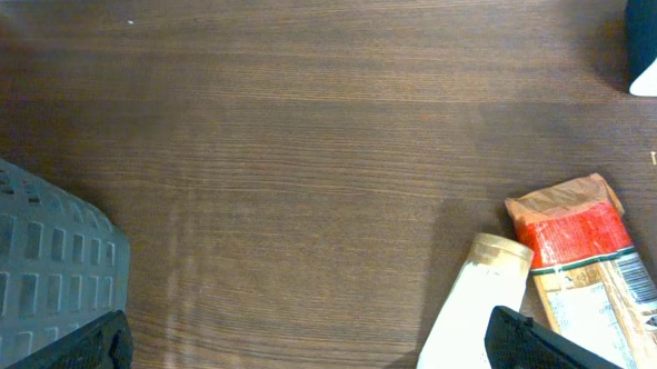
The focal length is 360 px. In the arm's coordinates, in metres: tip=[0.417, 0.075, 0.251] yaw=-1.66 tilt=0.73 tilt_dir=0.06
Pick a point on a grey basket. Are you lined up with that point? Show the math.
Grey basket: at (41, 249)
Spot straight below the gripper: (343, 307)
Error right in the picture ≈ -0.201 m
Error up in the picture ≈ 0.036 m
Picture right, in the arm's axes = (cos(yaw), sin(yaw)) = (cos(-1.66), sin(-1.66)) = (-0.089, -0.996)
Picture up, in the arm's axes = (-sin(yaw), cos(yaw)) = (0.996, -0.089)
Move = error right × picture right + error up × picture up = -0.201 × (-0.089, -0.996) + 0.036 × (0.996, -0.089) = (0.054, 0.197) m
Target = tip + move = (0.417, 0.075) + (0.054, 0.197) = (0.471, 0.272) m
Distance to move = √(0.054² + 0.197²) = 0.204 m
Lined up (within 0.02 m)? 0.204 ≥ 0.02, so no
